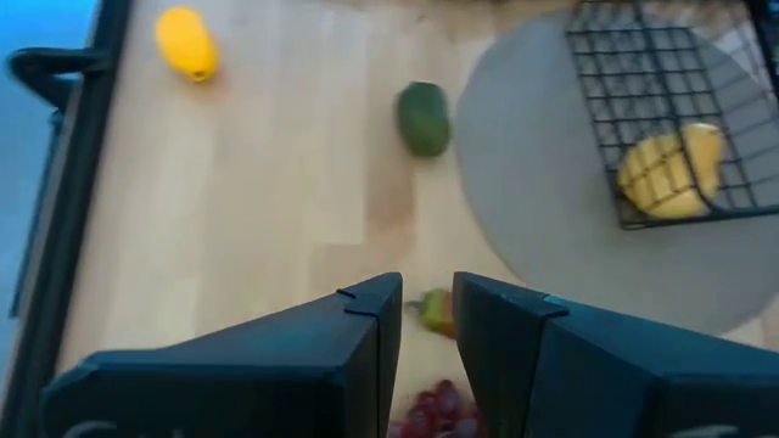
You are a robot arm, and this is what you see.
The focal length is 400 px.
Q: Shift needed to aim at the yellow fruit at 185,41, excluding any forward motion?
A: 20.4 cm to the left and 8.9 cm up to line up with the yellow fruit at 185,41.
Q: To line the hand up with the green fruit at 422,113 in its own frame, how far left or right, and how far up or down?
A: The in-plane displacement from the gripper axis to the green fruit at 422,113 amounts to 1.6 cm to the right and 2.6 cm up.
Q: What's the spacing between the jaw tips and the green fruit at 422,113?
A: 27.7 cm away.
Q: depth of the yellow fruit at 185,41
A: Its depth is about 36.3 cm.
